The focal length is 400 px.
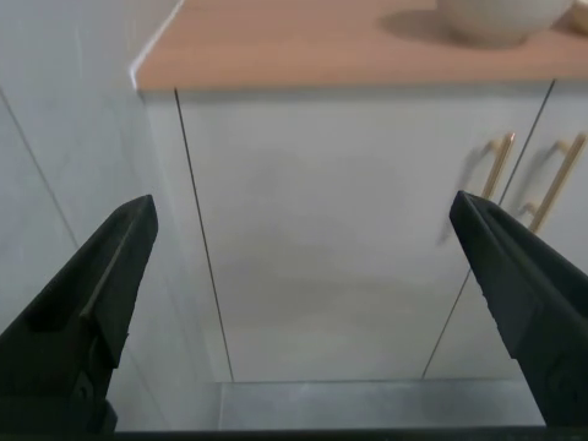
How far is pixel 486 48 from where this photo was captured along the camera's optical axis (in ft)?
1.332

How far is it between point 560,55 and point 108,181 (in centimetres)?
42.9

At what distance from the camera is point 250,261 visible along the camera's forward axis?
55.3cm

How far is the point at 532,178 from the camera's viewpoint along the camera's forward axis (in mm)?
495

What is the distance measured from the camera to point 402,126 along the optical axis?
42.5cm

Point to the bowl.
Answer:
[499,18]

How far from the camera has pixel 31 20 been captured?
20.0cm

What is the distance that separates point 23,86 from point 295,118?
25.4cm

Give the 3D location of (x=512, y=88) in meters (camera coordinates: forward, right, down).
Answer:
(0.406, 0.218, -0.132)

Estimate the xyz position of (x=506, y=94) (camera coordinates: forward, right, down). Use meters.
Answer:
(0.409, 0.214, -0.127)

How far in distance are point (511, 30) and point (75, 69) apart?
38.5cm

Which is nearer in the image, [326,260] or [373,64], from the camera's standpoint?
[373,64]

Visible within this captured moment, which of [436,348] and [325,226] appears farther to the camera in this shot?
[436,348]

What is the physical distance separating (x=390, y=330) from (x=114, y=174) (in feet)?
1.840

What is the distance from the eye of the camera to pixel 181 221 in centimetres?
48.6

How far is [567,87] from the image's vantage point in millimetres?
412

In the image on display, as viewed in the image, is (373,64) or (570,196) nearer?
(373,64)

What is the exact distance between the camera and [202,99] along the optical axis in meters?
0.383
